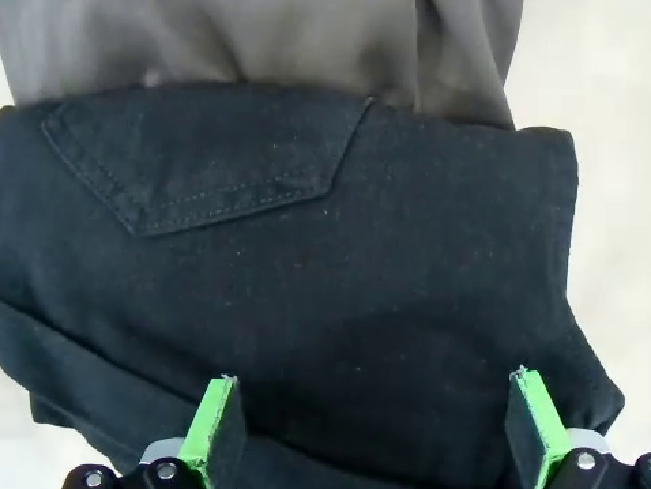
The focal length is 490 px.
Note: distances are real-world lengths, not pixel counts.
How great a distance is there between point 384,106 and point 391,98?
1.1 cm

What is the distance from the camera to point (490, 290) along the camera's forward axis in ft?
0.461

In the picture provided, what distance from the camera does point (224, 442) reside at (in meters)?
0.115

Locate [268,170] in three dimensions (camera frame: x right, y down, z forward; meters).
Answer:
(-0.017, -0.022, 0.148)

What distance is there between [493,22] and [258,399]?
15.4 cm

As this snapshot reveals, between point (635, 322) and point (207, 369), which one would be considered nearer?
point (207, 369)

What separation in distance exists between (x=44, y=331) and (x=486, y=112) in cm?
18.7

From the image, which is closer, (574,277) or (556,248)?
(556,248)

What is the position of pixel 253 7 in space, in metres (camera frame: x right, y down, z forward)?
(-0.024, -0.075, 0.144)

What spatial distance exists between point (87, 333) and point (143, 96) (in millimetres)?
86

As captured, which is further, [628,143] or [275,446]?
[628,143]

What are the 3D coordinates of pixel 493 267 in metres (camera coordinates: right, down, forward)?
(0.050, 0.007, 0.141)

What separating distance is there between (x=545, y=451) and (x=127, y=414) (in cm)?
13.7

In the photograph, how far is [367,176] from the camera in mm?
145

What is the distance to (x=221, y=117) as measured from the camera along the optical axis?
0.152 m

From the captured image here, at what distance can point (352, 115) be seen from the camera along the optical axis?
0.148 m

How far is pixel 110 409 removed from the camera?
0.162 m

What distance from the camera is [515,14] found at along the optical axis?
0.538 feet

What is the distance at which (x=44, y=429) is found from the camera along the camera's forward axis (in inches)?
11.54

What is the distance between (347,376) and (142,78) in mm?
120

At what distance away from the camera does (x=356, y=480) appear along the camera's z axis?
140 mm

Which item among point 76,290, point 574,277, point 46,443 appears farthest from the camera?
point 46,443

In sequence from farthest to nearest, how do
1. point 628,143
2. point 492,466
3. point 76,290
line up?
point 628,143 > point 76,290 > point 492,466
